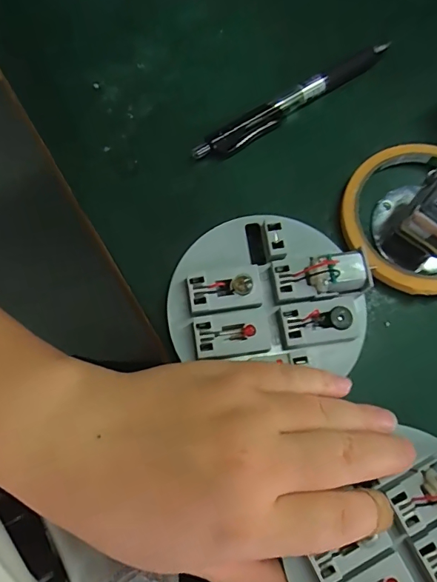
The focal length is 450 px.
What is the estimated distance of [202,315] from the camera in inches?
8.95

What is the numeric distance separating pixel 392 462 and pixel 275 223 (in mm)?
126

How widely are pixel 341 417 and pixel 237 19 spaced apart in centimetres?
26.2

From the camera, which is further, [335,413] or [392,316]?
[392,316]

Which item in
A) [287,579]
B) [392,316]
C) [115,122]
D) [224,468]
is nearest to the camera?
[224,468]

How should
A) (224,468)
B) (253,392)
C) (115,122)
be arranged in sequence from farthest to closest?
(115,122) → (253,392) → (224,468)

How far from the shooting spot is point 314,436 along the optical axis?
18.1cm

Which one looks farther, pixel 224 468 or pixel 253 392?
pixel 253 392

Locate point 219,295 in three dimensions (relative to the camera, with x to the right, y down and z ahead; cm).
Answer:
(0.1, 0.2, 23.1)

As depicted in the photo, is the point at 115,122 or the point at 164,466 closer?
the point at 164,466

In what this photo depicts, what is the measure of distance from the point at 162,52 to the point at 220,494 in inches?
10.23

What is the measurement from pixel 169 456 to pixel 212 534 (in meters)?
0.031

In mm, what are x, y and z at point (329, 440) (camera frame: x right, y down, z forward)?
(45, 60, 182)

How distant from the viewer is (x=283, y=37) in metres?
0.302

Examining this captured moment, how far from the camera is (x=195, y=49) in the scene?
289 millimetres

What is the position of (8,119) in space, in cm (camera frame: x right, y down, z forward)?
(-56.8, -46.4, 122.4)

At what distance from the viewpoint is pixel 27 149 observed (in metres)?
1.289

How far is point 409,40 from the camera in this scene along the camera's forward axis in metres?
0.298

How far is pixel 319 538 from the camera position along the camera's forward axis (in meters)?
0.169

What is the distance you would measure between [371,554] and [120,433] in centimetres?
12.8

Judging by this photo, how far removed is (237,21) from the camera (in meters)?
0.302

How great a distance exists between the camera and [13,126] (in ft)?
4.047

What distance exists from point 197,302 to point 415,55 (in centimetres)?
22.4
